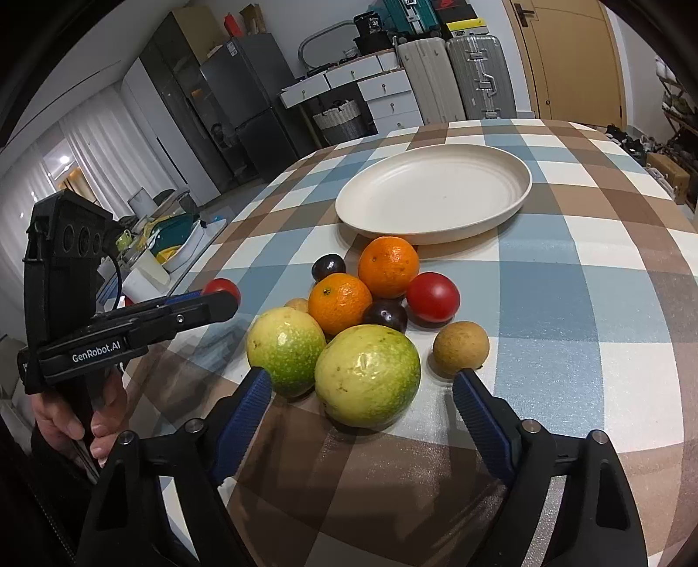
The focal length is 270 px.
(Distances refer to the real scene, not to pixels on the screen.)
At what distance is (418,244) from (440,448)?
0.455ft

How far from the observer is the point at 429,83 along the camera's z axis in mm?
1227

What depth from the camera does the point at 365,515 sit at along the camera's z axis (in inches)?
3.90

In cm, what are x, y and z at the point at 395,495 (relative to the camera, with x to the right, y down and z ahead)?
(1.6, 9.2, 10.3)

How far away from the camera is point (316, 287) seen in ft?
0.555

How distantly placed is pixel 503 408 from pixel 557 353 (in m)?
0.068

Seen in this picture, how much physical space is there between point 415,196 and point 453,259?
0.106 m

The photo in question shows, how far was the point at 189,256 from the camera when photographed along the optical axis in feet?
2.313

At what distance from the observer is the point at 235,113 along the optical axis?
5.562ft

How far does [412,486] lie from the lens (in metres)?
0.103

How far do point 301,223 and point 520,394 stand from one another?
29.7 centimetres

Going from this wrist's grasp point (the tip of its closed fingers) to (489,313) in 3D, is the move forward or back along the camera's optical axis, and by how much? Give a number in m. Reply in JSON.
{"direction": "forward", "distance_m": 0.020}

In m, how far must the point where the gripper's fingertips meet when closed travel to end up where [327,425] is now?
0.040

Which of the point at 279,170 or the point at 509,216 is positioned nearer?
the point at 509,216

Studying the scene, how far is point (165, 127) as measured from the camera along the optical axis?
1.960m

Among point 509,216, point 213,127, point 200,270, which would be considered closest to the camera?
point 509,216

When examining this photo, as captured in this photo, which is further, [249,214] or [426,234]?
[249,214]

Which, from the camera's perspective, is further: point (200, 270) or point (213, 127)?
point (213, 127)

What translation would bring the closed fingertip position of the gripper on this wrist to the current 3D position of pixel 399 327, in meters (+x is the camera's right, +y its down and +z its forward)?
(0.020, -0.022, 0.020)

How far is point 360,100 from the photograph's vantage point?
1649 mm

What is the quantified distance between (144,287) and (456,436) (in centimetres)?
79.6

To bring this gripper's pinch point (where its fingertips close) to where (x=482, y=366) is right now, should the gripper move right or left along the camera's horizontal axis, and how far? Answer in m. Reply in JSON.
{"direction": "right", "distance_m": 0.063}

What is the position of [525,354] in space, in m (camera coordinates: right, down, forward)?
(0.089, 0.029, 0.125)

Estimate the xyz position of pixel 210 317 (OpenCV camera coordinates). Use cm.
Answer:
(-9.8, 1.0, 15.4)

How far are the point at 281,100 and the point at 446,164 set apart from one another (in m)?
2.158

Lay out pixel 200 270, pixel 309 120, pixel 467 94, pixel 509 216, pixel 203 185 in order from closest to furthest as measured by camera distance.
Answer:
pixel 509 216
pixel 200 270
pixel 467 94
pixel 309 120
pixel 203 185

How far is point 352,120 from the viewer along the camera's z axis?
1.643m
